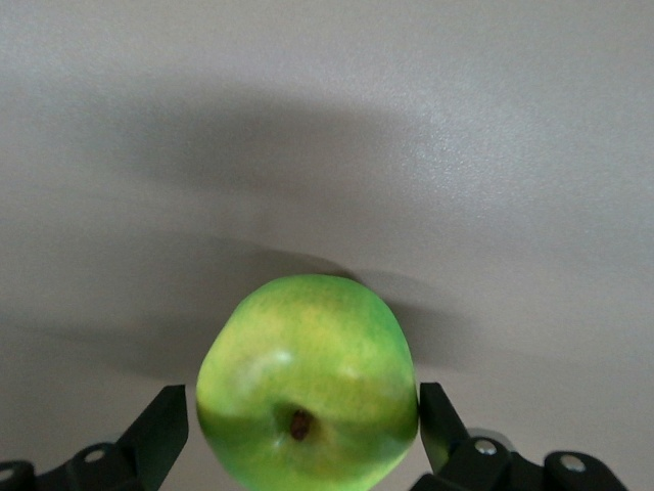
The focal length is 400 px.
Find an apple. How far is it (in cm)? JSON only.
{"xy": [308, 396], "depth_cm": 11.9}
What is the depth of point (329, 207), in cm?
17.0
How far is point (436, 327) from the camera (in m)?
0.183
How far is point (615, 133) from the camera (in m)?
0.159
